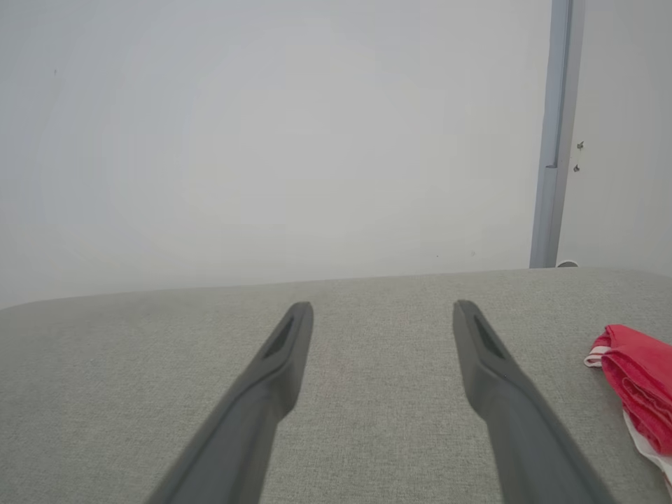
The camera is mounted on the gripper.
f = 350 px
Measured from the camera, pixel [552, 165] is 557 mm away.
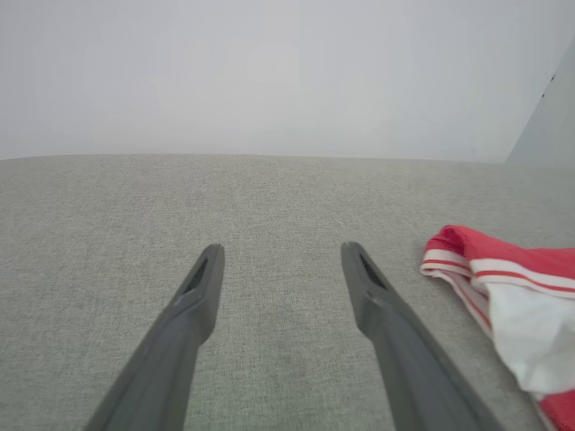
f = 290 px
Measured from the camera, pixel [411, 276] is 227 mm away.
